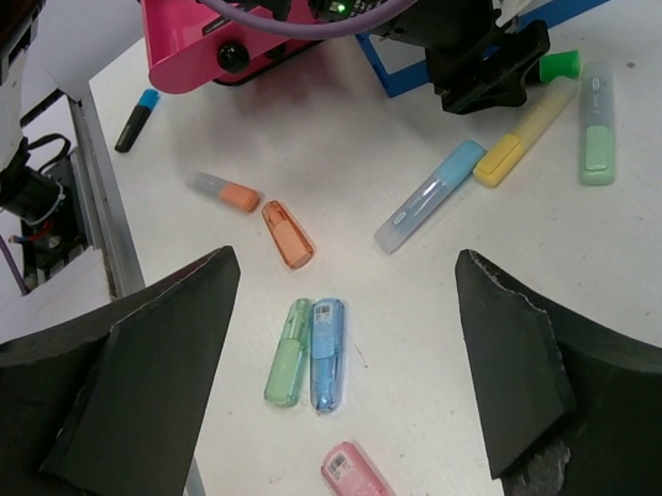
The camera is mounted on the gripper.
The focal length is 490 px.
If a sheet slid horizontally across the camera's lens and covered the green cap at 555,64 before the pale blue highlighter at 330,310, which side did it come in from, left or right?
Right.
Should I advise someone starting from the green cap at 555,64 to search to the right in the image for the pink highlighter at 346,470?
No.
When passing the blue cap at 458,165 over to the pink highlighter at 346,470, does the object travel leftward in the photo?
Yes.
Of the blue cap at 458,165 or the pale blue highlighter at 330,310, which would a right-moving sweep hit last?
The blue cap.
